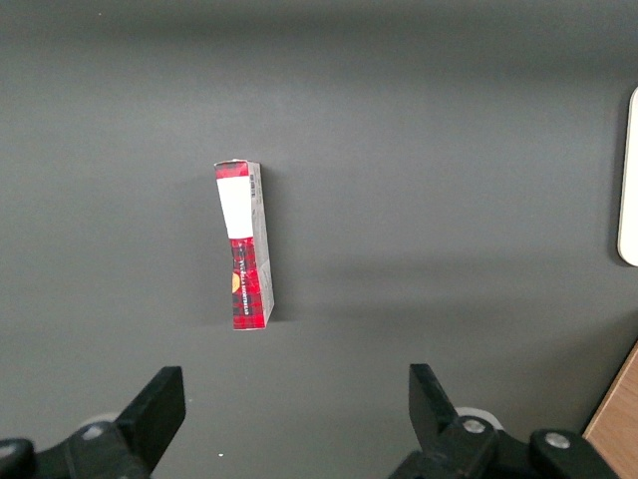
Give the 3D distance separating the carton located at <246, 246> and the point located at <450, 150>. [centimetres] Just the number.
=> 29.2
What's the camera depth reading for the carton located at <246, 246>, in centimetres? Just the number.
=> 46.9
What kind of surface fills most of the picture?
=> A plain, smooth grey surface
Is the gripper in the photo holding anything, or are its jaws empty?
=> Its jaws look empty
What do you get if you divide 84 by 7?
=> It's 12
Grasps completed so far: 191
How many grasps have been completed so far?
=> So far, 191 grasps have been completed.
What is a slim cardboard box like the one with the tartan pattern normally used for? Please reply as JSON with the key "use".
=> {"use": "packaging and holding a product"}
